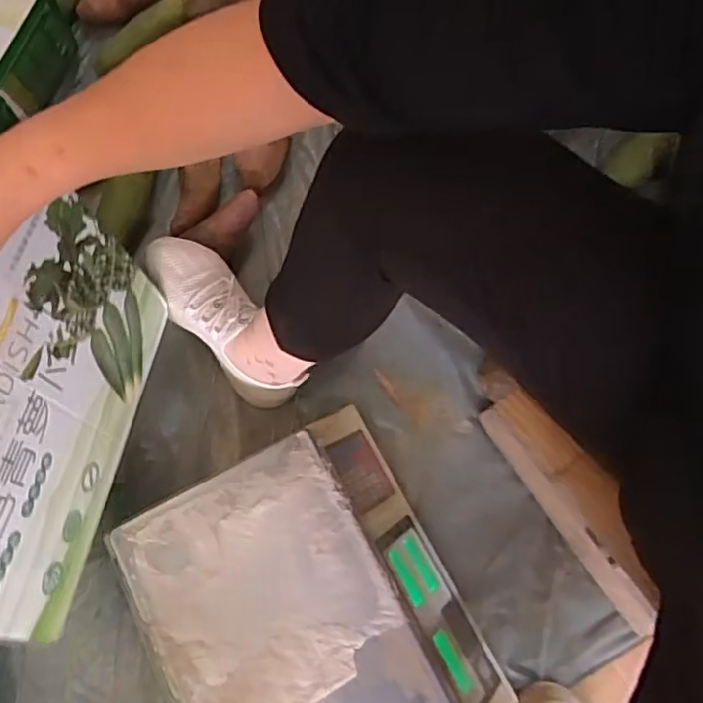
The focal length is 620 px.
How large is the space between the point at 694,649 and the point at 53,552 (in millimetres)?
495

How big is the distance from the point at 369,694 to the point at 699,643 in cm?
27.9

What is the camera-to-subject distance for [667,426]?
0.497 meters

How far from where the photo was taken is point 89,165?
308mm

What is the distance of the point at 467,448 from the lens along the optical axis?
79.8 centimetres

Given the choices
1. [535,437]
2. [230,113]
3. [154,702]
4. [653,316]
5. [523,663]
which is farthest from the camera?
[523,663]

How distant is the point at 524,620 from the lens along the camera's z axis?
0.778 m

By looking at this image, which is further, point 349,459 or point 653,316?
point 349,459

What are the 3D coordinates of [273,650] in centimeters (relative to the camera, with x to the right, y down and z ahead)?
(-8.2, 27.9, 63.2)

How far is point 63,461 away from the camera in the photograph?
535 millimetres

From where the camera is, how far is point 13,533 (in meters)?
0.486

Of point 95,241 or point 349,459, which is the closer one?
point 95,241

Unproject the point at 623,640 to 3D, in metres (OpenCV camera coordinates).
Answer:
(0.276, 0.300, 0.790)

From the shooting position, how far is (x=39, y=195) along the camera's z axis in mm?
303

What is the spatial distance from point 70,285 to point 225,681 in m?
0.402

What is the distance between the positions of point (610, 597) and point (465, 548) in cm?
15.5

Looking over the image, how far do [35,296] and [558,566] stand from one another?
633mm

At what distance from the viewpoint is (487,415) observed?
0.800 meters

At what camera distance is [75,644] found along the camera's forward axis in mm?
696

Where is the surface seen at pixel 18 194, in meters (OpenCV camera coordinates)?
(-0.177, -0.083, 0.296)

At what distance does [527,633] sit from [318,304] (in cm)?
45.3

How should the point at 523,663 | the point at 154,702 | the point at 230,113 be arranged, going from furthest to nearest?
the point at 523,663 > the point at 154,702 > the point at 230,113

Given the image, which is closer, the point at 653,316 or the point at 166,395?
the point at 653,316
